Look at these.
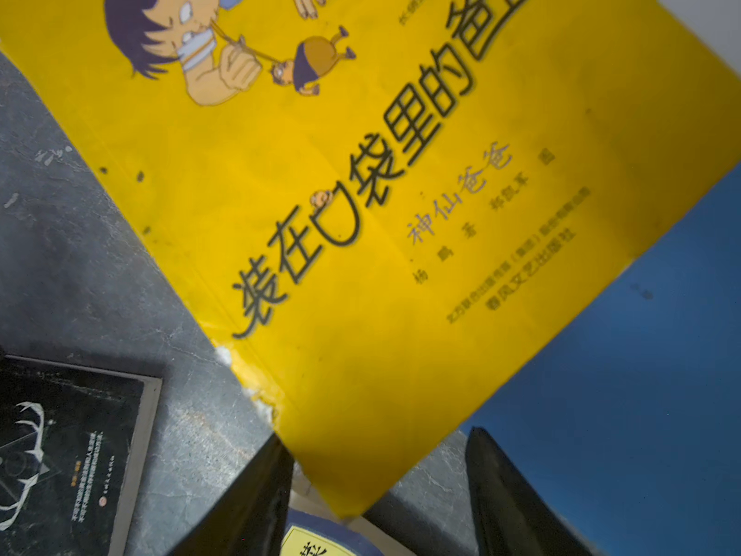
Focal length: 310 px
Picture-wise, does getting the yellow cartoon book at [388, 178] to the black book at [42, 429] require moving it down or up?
Down
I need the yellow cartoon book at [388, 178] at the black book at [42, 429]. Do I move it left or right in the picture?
Left
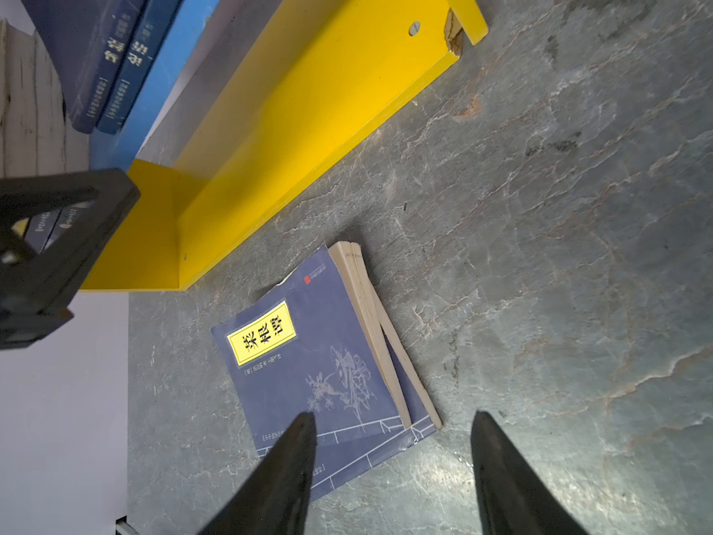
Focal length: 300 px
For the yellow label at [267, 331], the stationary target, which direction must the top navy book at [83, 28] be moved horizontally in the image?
Right
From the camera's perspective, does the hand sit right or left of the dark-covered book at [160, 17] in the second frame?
Right
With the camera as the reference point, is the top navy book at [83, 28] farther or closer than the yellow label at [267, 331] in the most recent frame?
Closer
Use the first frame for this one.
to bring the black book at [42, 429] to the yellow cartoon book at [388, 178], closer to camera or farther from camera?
Closer
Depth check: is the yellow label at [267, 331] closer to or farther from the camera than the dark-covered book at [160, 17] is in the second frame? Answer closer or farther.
Farther
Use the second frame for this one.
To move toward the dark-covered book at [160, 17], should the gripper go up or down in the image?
Up
